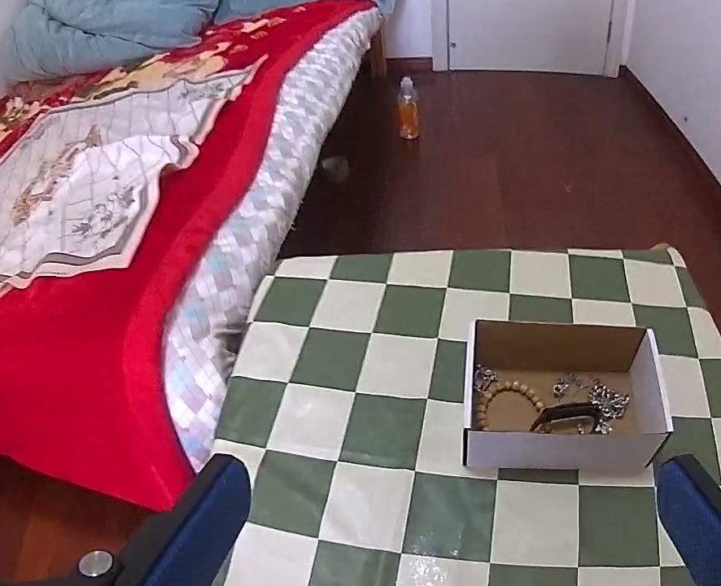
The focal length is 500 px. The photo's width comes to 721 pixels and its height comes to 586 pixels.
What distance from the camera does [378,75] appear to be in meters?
2.25

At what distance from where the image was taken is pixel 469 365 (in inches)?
16.59

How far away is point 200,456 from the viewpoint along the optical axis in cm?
56.7

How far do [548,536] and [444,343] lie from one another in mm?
236

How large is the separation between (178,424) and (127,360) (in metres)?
0.10

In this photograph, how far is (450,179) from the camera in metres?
1.55

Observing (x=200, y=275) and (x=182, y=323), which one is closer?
(x=182, y=323)

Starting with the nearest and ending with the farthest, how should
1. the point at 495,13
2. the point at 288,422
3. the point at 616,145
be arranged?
the point at 288,422 → the point at 616,145 → the point at 495,13

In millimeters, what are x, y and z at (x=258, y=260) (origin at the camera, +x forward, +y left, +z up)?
(706, 147, 47)

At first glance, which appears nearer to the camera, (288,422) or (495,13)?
(288,422)

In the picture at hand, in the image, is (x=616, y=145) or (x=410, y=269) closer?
(x=410, y=269)

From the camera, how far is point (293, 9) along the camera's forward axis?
1.66m

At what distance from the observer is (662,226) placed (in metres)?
1.28

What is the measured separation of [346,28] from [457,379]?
4.246 ft

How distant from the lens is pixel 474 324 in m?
0.45

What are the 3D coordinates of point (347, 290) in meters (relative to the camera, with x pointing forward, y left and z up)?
(0.609, 0.016, 0.002)

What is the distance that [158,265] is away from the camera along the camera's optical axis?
61.1 cm

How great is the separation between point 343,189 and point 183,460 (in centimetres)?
114.5

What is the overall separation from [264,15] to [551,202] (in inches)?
49.83

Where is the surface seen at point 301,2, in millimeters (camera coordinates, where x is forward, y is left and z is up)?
(1729, 278, 1140)

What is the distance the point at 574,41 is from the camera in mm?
2025

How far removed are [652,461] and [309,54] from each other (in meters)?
1.22

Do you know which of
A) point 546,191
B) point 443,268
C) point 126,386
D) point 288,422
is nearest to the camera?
point 288,422
